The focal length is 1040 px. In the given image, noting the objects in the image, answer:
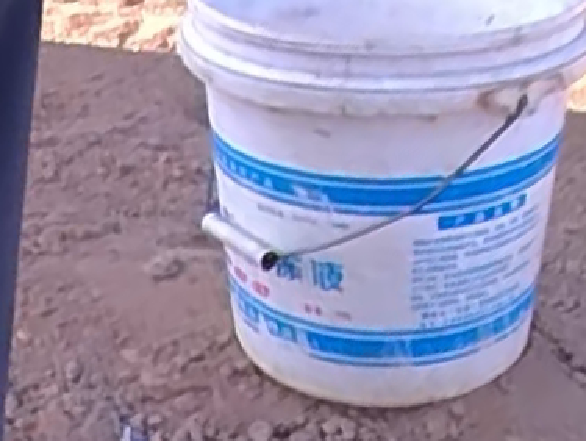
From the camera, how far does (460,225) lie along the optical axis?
0.624m

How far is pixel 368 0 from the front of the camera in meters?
0.773

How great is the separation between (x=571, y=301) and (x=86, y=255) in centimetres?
44.7

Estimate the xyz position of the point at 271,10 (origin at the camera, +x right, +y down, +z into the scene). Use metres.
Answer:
(-0.015, -0.148, 0.742)

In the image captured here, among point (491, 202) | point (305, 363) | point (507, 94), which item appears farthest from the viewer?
point (305, 363)

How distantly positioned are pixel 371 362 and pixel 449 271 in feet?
0.270

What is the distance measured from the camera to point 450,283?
0.643 metres

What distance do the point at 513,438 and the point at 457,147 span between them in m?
0.207

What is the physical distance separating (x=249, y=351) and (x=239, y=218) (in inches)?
4.61

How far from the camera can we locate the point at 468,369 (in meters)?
0.686

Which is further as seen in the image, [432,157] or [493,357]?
[493,357]

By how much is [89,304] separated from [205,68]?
0.264 meters

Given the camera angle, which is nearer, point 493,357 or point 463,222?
point 463,222

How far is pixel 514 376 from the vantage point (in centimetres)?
71.3

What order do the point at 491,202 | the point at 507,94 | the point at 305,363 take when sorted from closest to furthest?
the point at 507,94 → the point at 491,202 → the point at 305,363

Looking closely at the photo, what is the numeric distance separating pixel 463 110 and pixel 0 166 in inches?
9.88

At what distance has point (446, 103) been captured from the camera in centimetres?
57.1

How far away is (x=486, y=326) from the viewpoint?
67.6 cm

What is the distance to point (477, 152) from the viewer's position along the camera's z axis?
0.584m

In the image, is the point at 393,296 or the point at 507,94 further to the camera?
the point at 393,296

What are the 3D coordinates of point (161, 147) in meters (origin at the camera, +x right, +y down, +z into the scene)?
(-0.160, -0.089, 1.276)

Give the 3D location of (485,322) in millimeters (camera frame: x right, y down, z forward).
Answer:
(125, 67, 673)

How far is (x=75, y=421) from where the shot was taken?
72.8cm
